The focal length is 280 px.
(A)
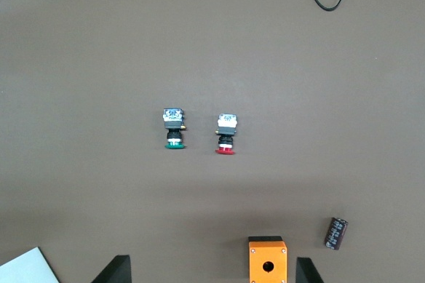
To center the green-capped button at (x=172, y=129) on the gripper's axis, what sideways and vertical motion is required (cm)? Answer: That's 10.8 cm left and 7.7 cm up.
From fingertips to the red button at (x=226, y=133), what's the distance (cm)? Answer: About 40.8 cm.
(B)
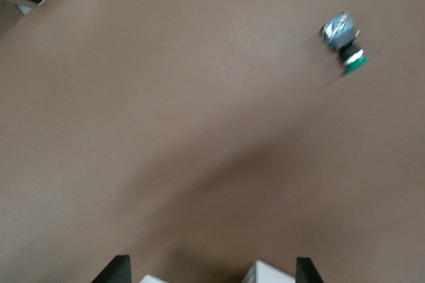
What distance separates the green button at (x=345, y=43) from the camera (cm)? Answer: Around 40.2 cm.
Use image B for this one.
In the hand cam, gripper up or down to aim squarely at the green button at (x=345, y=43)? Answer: Looks like up.
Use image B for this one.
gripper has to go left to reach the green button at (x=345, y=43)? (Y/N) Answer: N.
